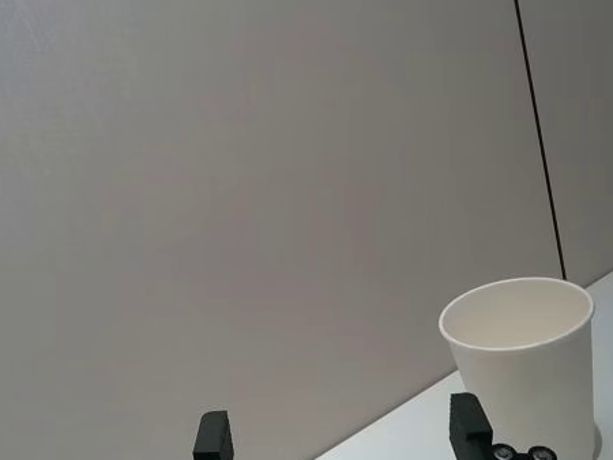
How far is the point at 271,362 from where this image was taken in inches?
15.04

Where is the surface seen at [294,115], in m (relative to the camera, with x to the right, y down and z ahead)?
(-0.008, -0.079, 0.370)

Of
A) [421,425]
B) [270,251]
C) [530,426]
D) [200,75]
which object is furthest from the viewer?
[421,425]

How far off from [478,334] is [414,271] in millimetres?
101

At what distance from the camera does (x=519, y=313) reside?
0.339 m

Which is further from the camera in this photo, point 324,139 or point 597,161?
point 597,161

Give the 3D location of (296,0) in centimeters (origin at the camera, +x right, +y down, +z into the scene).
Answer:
(-0.7, -15.4, 36.2)

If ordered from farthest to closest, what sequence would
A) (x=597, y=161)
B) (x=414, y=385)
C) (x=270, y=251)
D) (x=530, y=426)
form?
(x=597, y=161)
(x=414, y=385)
(x=270, y=251)
(x=530, y=426)

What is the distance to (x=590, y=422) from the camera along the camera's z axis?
30.2 cm

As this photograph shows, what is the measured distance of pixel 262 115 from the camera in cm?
35.9

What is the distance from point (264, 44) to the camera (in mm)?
355

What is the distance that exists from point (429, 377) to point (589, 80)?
1.026 ft

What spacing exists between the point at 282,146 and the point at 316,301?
11.5 cm

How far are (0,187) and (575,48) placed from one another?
47.3 centimetres

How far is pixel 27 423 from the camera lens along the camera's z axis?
1.037ft

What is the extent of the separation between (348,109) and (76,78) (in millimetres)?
178

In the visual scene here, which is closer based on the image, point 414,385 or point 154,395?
point 154,395

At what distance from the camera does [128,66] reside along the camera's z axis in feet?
1.053

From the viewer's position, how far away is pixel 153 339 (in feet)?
1.128

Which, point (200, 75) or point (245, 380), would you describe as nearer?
point (200, 75)

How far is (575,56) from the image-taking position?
0.483 m

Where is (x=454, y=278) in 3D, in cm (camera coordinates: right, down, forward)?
(12.5, 4.1, 44.9)

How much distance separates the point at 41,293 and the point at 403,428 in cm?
27.5
